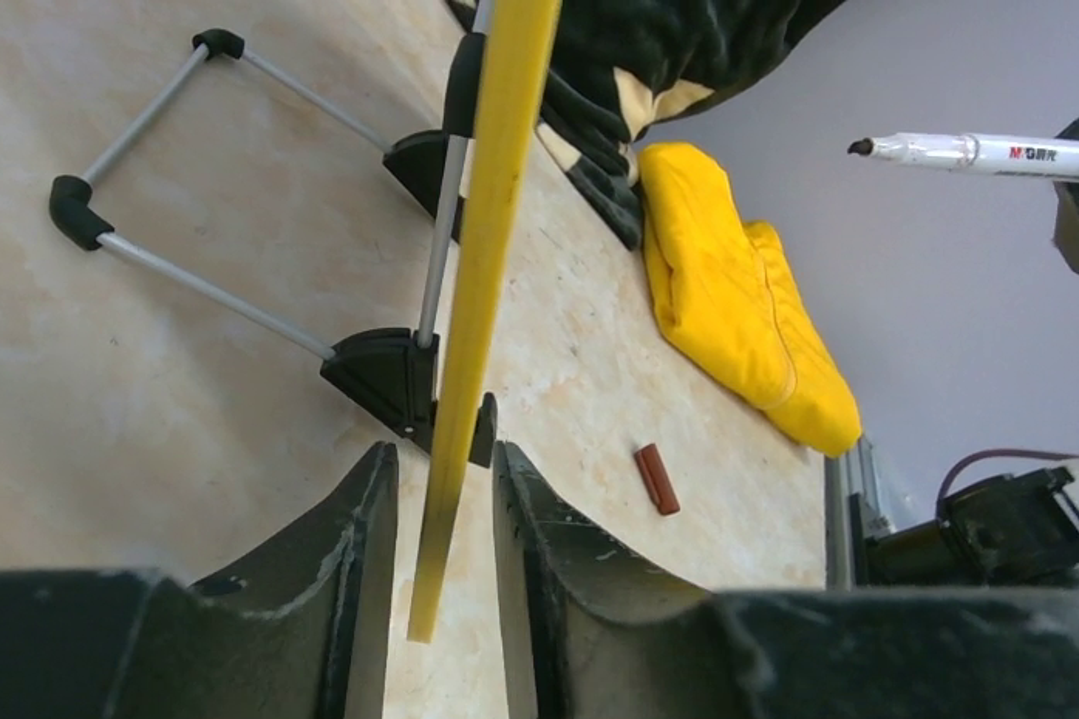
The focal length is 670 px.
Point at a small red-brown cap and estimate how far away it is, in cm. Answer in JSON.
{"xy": [656, 478], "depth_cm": 38.2}
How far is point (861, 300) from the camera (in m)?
0.780
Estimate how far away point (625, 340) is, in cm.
46.9
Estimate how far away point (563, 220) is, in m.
0.505
